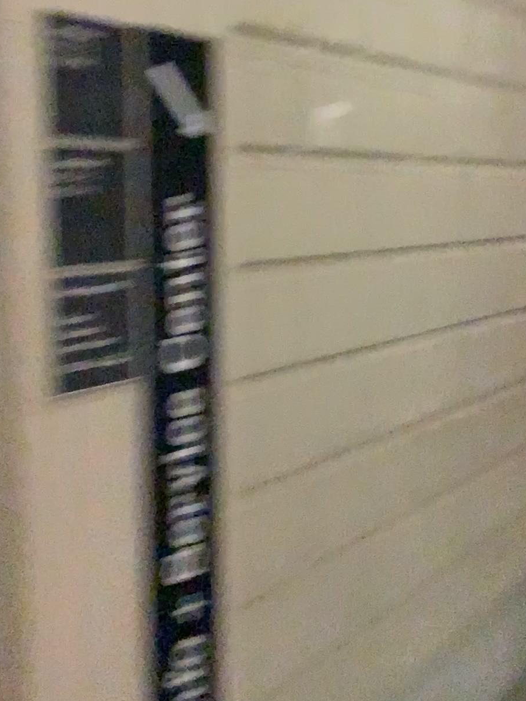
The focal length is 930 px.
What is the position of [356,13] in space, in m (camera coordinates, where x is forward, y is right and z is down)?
(2.48, 0.26, -0.92)

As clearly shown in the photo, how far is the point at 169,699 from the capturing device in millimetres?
1902

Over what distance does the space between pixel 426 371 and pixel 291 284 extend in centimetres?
79

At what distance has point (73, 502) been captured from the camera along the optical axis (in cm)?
166

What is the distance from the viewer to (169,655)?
189 cm

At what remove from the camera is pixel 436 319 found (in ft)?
9.74

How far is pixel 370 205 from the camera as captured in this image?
8.55 feet

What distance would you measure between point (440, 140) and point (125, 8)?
151 cm

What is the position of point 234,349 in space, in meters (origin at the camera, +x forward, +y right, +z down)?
(2.17, -0.07, 0.00)

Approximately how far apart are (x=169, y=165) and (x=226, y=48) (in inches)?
13.2

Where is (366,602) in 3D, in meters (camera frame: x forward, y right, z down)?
(2.80, 0.30, 0.74)

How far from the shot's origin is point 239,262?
7.11ft

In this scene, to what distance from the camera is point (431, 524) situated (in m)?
3.08

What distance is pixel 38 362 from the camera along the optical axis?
61.4 inches

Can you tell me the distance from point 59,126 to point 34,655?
2.94 ft

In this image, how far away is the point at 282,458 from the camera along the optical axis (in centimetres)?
239
